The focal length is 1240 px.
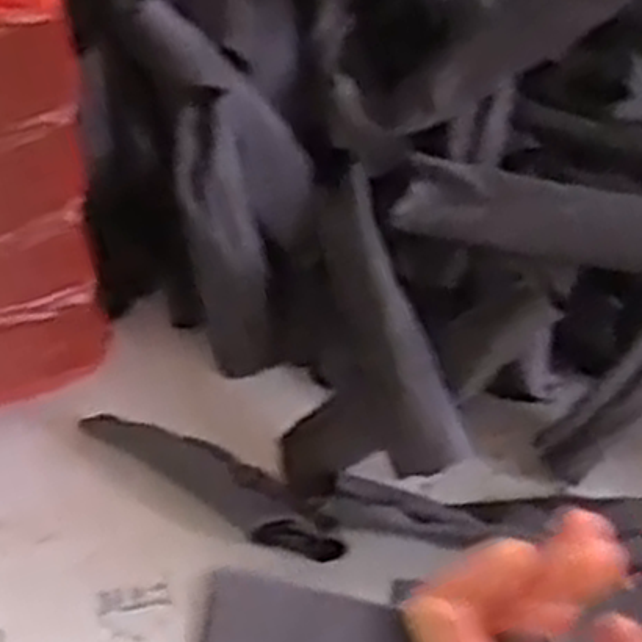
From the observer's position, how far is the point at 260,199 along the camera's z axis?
591 millimetres

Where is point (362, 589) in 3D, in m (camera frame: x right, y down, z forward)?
(0.019, 0.124, 0.567)

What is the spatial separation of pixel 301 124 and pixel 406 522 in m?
0.20

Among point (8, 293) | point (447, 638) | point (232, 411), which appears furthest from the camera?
point (232, 411)

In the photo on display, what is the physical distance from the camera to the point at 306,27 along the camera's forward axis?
60.2cm

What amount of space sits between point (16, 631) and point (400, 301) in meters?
0.23

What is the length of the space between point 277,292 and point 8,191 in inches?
6.20

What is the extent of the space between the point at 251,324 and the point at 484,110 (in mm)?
152

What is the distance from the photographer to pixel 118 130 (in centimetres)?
60.3

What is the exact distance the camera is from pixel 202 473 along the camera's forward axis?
0.59 meters

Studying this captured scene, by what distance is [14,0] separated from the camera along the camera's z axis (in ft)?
1.51

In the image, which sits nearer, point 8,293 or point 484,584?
point 484,584

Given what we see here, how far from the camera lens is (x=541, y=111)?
1.962 ft

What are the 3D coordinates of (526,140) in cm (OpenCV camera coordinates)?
(9.8, -8.6, 59.9)

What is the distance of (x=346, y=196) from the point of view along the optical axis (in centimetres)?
58.5

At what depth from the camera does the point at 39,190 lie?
0.53 metres

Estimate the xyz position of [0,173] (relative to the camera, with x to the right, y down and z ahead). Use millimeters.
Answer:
(-134, -62, 519)

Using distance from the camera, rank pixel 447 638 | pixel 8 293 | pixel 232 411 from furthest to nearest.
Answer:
pixel 232 411 → pixel 8 293 → pixel 447 638

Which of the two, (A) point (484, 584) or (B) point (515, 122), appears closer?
(A) point (484, 584)

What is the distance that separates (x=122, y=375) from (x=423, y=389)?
169 mm

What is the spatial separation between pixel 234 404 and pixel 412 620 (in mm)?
269

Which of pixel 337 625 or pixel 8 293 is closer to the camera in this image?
pixel 337 625

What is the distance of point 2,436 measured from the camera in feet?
2.02
